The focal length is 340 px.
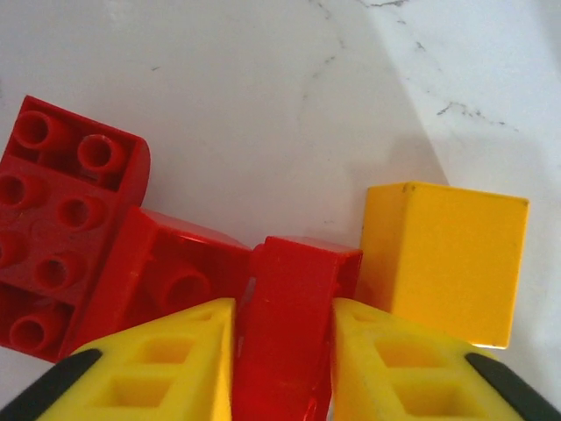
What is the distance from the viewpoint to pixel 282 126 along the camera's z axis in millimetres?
111

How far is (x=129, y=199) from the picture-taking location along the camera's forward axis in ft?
0.309

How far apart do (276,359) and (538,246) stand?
10.1cm

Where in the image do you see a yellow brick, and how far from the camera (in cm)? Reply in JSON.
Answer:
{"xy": [443, 259], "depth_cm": 8.3}

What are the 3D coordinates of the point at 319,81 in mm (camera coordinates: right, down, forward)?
(13, -42, 112)

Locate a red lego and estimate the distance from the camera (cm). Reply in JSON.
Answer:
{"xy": [298, 289], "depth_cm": 8.1}

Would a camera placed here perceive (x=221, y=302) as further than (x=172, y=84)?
No

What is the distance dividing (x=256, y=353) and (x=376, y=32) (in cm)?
10.6

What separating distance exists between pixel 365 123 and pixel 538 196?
0.066 meters

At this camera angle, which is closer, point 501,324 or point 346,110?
point 501,324

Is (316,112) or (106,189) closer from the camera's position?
(106,189)

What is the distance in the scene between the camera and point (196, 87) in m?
0.109

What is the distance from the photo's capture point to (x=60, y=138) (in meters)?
0.087

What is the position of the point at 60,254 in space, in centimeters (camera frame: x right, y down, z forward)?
(-5.5, 1.1, 8.5)

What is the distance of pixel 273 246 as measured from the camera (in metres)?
0.084

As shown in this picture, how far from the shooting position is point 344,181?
0.113 metres

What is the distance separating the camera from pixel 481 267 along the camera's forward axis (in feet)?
0.275

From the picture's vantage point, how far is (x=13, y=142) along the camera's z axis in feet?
0.284

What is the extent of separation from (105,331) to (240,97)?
77mm
